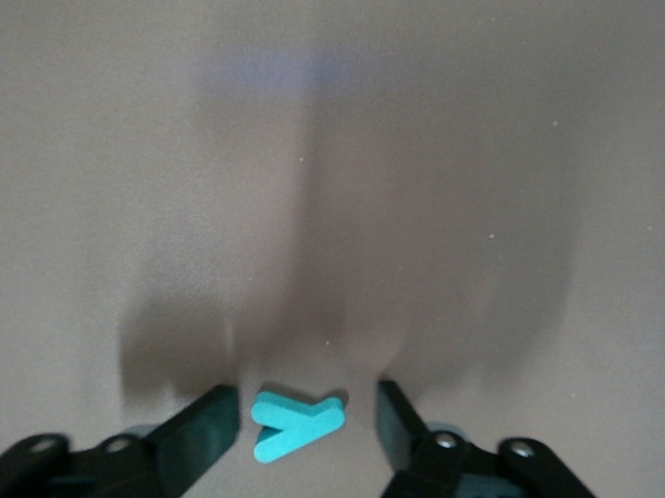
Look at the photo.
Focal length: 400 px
Guess how far the surface at (544,384) is from the lens. Report lengths in cm. Round it. Don't use digits.
fifteen centimetres
i need the depth for the surface at (71,204)
Report lengths in cm. Round it. Don't use digits.
thirteen centimetres
Say the depth of the surface at (326,414). Report lengths in cm. Round it. Don't use digits.
fourteen centimetres
